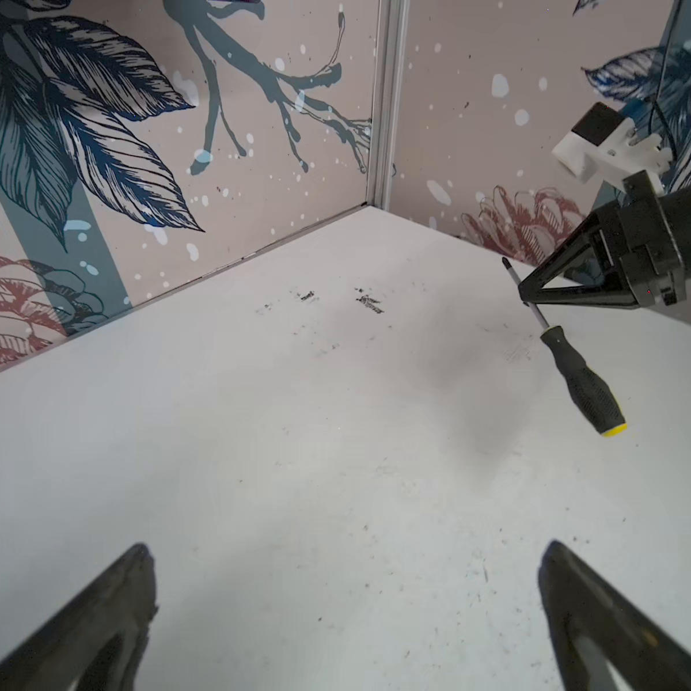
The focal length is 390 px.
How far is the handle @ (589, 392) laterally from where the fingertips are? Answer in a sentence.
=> The lateral offset of the handle @ (589, 392) from the gripper fingertips is 18.1 cm to the right.
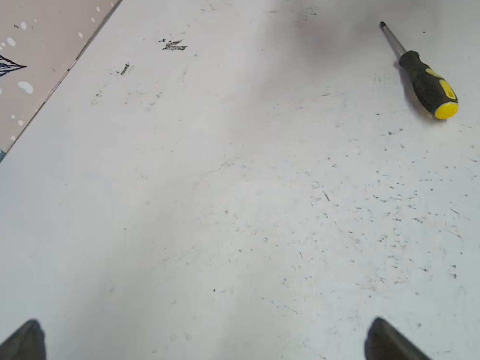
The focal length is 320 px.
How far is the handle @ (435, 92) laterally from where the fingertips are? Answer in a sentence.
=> The lateral offset of the handle @ (435, 92) from the gripper fingertips is 21.8 cm to the right.
